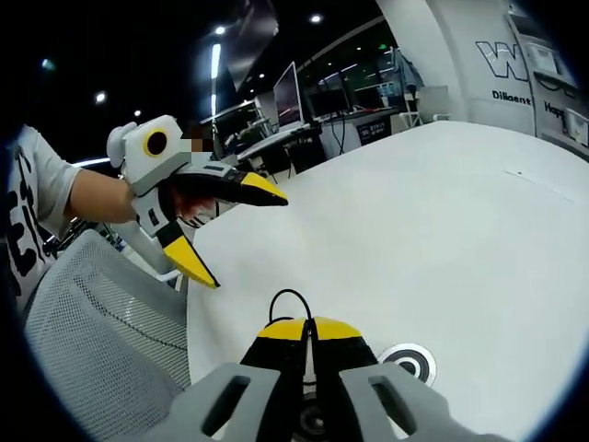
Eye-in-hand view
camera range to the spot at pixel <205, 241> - 374 millimeters
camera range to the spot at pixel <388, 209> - 252 millimeters
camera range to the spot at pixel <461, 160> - 299 millimeters
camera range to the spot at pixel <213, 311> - 200 millimeters
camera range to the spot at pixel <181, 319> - 212 millimeters
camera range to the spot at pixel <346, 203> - 304 millimeters
